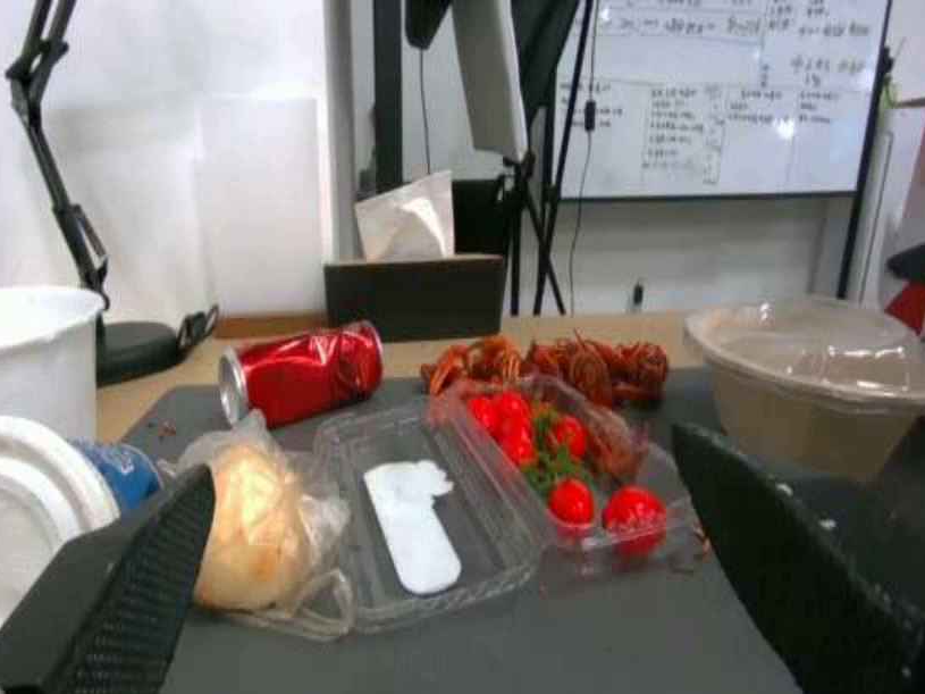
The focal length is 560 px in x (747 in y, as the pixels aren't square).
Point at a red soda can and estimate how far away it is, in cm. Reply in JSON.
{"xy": [301, 376], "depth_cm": 48.3}
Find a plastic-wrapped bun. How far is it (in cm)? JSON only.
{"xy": [255, 560], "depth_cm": 26.9}
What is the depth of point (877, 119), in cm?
246.5
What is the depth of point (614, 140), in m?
2.418
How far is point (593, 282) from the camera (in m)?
2.790
